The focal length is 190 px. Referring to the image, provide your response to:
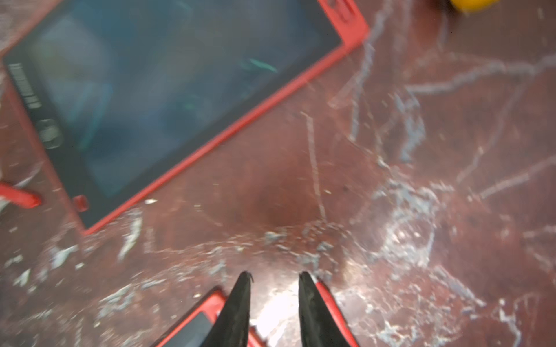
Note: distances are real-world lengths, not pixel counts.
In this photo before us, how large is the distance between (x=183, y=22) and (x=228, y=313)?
153mm

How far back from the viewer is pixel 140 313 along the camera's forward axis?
13.8cm

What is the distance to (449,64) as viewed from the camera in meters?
0.11

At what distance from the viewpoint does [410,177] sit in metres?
0.11

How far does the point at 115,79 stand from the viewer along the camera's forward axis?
13.3 centimetres

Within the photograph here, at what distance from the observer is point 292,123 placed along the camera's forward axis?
4.74 inches

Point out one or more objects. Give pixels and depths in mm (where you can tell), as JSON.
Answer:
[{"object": "thin red plastic stylus", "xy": [329, 302]}, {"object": "red-brown marble-patterned table", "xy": [421, 150], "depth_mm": 111}]

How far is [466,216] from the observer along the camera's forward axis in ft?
0.35

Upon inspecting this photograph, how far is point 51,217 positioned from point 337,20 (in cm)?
23.6

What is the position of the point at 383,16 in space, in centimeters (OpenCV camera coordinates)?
(6.4, -8.3, 11.2)

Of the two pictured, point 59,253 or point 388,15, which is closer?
point 388,15

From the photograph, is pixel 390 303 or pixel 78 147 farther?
pixel 78 147

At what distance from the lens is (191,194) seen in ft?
0.43

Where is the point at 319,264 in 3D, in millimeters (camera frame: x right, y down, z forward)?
(29, 53, 120)

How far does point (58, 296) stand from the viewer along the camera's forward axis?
5.79 inches

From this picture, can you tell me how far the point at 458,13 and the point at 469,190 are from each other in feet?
0.30

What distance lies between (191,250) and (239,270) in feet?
0.12
